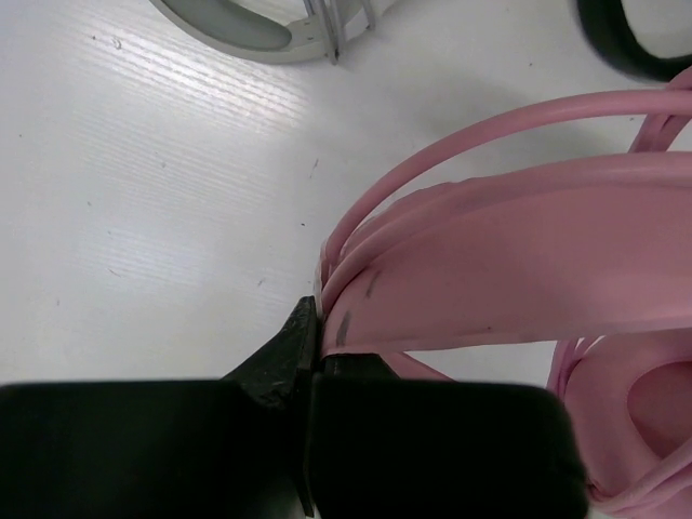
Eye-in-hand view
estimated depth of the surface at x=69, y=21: 0.274 metres
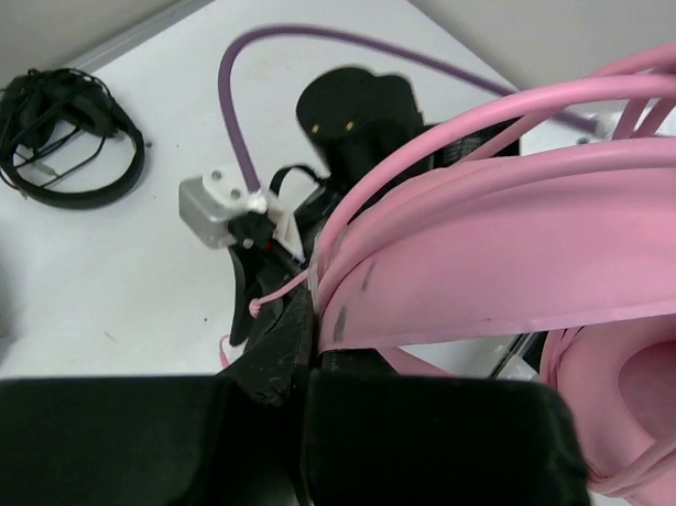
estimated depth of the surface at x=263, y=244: 0.277 metres
